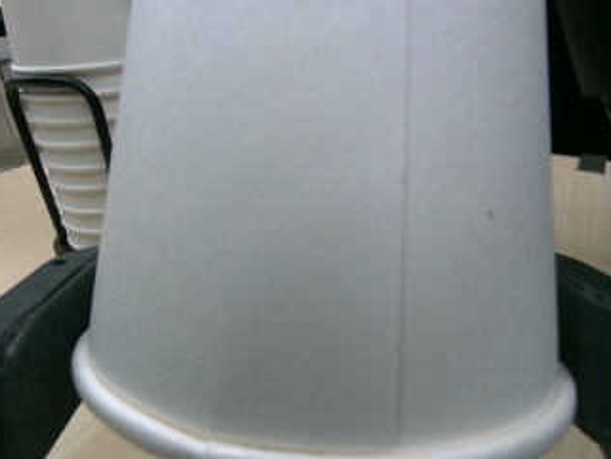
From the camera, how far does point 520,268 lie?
0.06 meters

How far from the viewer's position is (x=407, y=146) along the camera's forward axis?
0.05m

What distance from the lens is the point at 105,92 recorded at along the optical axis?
0.736 feet

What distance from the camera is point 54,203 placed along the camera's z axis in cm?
27.0

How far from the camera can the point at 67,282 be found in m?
0.07

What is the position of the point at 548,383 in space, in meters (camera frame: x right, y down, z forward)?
(0.036, 0.023, 0.065)

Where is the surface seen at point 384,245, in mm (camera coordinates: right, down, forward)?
(10, 2, 53)

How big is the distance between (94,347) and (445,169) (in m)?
0.06

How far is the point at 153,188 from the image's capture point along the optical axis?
5.8 centimetres

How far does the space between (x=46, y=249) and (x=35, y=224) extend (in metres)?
0.06

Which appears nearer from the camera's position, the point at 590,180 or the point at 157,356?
the point at 157,356

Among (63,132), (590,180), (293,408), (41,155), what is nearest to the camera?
(293,408)

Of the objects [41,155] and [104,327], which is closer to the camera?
[104,327]

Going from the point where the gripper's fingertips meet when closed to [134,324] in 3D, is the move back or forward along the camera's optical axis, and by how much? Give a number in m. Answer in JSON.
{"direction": "back", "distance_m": 0.055}

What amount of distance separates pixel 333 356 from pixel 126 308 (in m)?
0.03

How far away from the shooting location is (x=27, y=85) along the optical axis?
220 mm

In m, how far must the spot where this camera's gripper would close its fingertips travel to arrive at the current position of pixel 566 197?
0.31

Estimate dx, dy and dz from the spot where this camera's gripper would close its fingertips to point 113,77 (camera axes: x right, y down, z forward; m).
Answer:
(-0.109, -0.094, 0.113)

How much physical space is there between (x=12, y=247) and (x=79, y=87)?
0.570ft

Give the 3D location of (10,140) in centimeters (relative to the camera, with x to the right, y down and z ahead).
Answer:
(-109.6, -33.0, 144.4)

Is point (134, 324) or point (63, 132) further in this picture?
point (63, 132)

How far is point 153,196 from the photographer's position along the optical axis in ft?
0.19

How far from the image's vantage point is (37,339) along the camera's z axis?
2.47 inches

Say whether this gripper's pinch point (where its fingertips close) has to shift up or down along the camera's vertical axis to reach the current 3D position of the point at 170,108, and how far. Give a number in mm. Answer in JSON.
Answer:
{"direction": "up", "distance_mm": 25}

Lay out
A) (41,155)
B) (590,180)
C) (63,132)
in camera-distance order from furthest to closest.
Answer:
(590,180)
(41,155)
(63,132)

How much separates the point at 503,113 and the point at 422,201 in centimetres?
1.8
